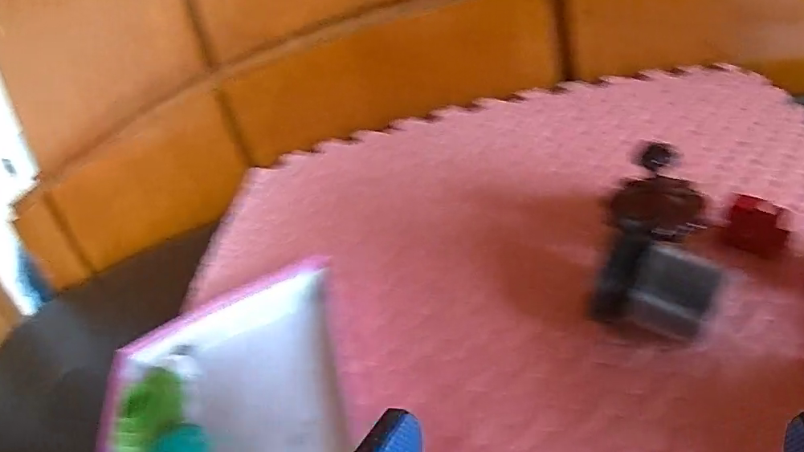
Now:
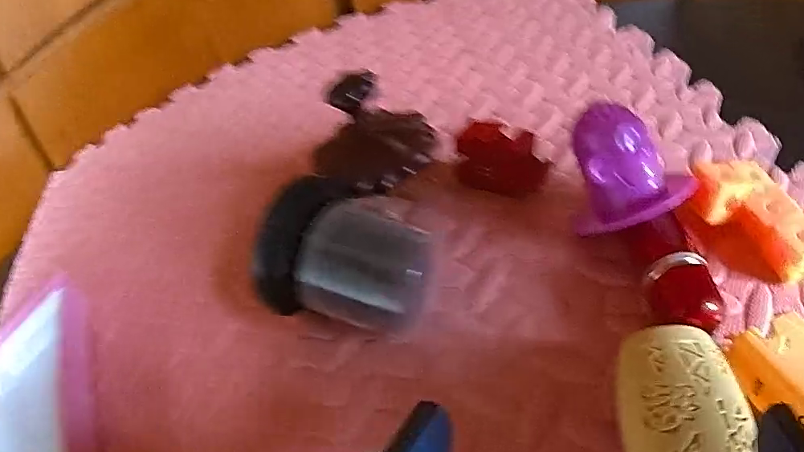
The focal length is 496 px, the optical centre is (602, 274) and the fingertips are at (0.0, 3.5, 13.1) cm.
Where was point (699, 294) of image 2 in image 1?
out of view
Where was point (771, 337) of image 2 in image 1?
out of view
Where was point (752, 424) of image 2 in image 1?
out of view
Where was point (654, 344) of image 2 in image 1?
out of view
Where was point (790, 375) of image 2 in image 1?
out of view
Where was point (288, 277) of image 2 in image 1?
[621, 294]
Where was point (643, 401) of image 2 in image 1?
out of view
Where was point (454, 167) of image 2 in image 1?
[720, 228]
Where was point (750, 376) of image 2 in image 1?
out of view
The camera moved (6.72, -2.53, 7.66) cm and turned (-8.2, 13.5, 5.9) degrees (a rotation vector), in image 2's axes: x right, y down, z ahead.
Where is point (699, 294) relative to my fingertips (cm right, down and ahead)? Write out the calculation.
Match in image 1: out of view, so can't triangulate
Estimated depth ~ 17.7 cm
Right of the camera = (x - centre x) * depth / focal length = (699 - 602) * 17.7 / 496 = 3.5 cm
Down from the camera = (y - centre y) * depth / focal length = (294 - 274) * 17.7 / 496 = 0.7 cm
Offset = (right, down, depth) - fingertips = (3.5, 0.7, 17.7) - (0.0, 3.5, 13.1) = (3.5, -2.8, 4.6) cm
Between the fingers? no
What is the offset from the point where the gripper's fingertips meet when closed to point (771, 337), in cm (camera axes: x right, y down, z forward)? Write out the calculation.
Match in image 1: out of view, so can't triangulate
Estimated depth ~ 16.2 cm
Right of the camera ~ 5.8 cm
Down from the camera ~ 2.1 cm
Offset = (right, down, depth) - fingertips = (5.8, 2.1, 16.2) - (0.0, 3.5, 13.1) = (5.8, -1.4, 3.1) cm
Between the fingers? no
